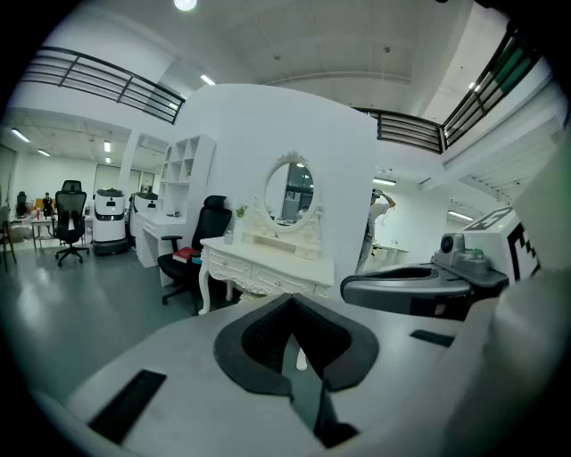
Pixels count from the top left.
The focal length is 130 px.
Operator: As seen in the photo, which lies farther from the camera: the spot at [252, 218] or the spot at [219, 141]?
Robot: the spot at [219, 141]
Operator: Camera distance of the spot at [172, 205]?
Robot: about 5.6 feet
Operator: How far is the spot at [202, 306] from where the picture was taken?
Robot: about 3.5 feet
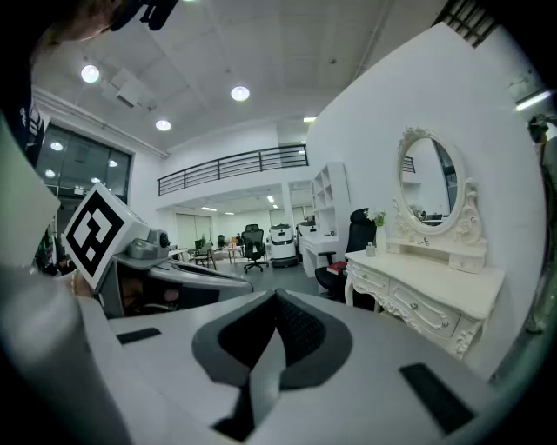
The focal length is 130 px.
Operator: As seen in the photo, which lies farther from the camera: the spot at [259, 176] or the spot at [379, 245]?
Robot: the spot at [259, 176]
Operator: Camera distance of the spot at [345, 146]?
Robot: about 5.1 feet
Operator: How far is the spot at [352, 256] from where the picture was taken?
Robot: about 3.0 feet
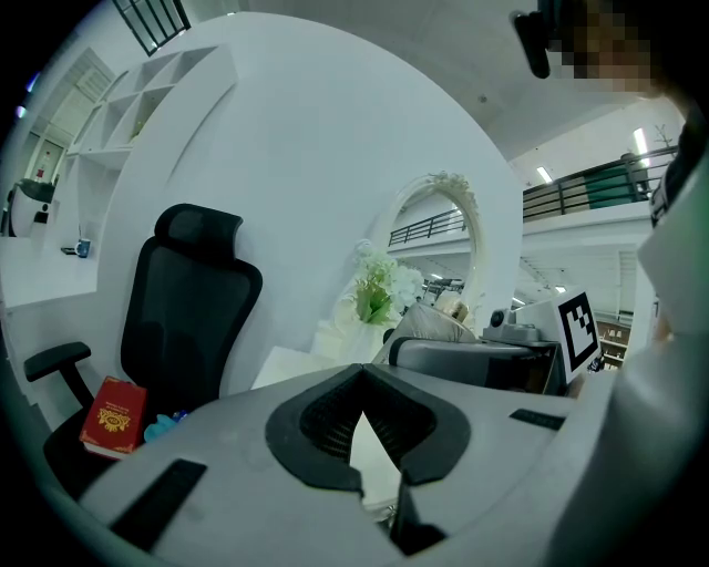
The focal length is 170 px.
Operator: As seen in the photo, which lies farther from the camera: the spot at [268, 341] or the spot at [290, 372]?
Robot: the spot at [268, 341]
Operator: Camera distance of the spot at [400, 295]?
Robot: about 0.8 feet
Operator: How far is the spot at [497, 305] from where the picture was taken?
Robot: about 2.4 feet
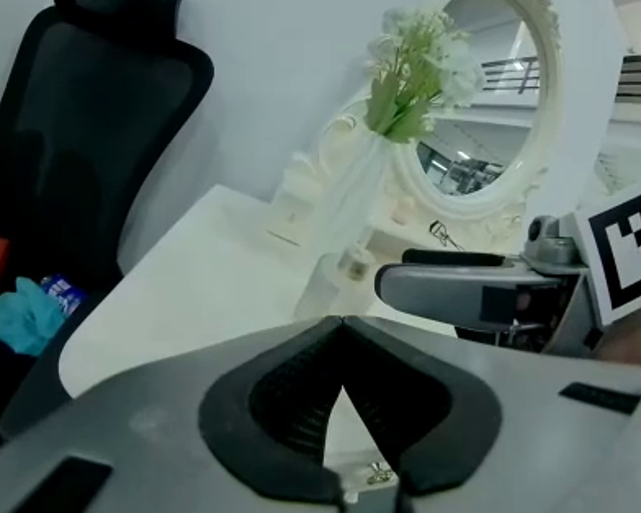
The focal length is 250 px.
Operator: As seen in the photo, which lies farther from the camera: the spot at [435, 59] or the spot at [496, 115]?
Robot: the spot at [496, 115]
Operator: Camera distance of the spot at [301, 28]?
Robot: about 1.2 feet
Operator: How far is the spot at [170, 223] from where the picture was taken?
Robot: about 1.8 feet
